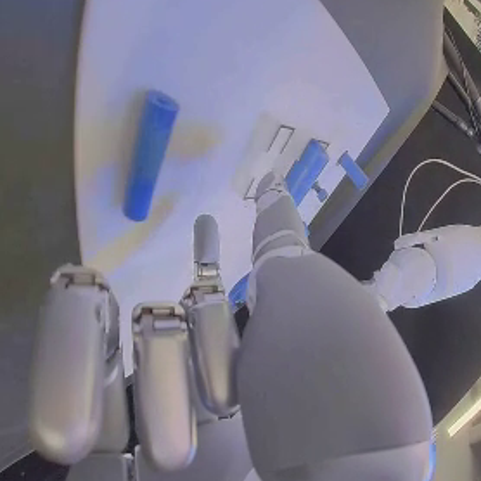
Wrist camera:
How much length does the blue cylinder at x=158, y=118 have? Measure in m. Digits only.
0.049
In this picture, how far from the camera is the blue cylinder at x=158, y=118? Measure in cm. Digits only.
7.9
